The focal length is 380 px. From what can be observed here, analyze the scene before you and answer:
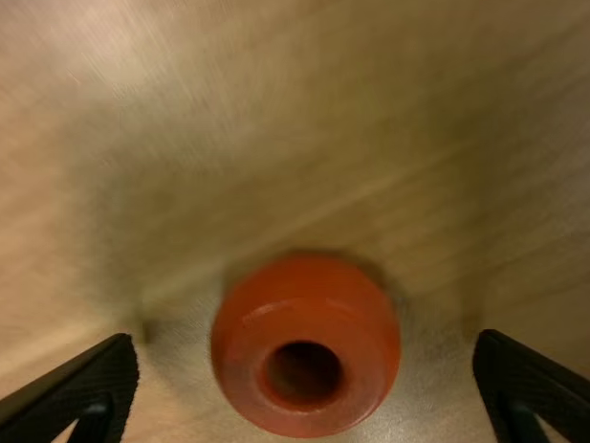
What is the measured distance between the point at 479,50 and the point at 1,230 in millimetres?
113

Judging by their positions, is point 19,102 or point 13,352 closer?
point 19,102

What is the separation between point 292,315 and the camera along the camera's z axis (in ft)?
0.24

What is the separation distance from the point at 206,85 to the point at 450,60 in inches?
1.95

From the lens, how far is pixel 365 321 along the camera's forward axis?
0.07 meters

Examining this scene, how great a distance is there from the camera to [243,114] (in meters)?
0.08

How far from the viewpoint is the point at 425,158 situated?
0.264 ft

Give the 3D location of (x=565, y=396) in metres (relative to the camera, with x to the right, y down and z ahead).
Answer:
(0.044, 0.028, 0.059)

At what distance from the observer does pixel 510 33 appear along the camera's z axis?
0.07 meters

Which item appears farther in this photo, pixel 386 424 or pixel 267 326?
pixel 386 424

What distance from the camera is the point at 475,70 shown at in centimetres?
7.4

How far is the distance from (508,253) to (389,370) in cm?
4.1

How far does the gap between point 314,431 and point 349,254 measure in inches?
1.61

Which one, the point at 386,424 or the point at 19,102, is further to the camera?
the point at 386,424

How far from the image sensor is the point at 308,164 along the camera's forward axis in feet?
0.27

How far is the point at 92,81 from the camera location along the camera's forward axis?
0.08 m

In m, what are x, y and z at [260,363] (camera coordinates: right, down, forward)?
(-0.007, 0.029, 0.077)

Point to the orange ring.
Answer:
(305, 292)
